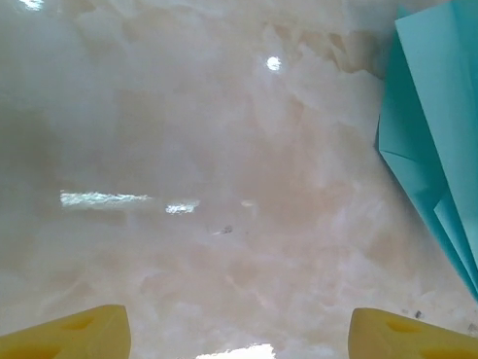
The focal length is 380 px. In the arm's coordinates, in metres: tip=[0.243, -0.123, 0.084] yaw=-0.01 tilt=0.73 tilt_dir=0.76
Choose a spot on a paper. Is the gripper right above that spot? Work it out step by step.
Paper: pixel (466, 135)
Going straight down, the gripper lands at: (141, 273)
Offset right in the image ≈ 0.159 m
Offset up in the image ≈ 0.064 m
Image right, in the arm's axes = (cos(yaw), sin(yaw)) = (cos(-0.01), sin(-0.01)) = (1.000, -0.010)
Image up, in the arm's axes = (-sin(yaw), cos(yaw)) = (0.010, 1.000)
Move = offset right * image right + offset up * image up = 0.159 * (1.000, -0.010) + 0.064 * (0.010, 1.000) = (0.160, 0.062) m
Goal = tip + move = (0.243, -0.123) + (0.160, 0.062) = (0.403, -0.061) m
Length of the move = sqrt(0.160^2 + 0.062^2) = 0.172 m
Lined up (within 0.02 m)? 0.172 >= 0.02, so no
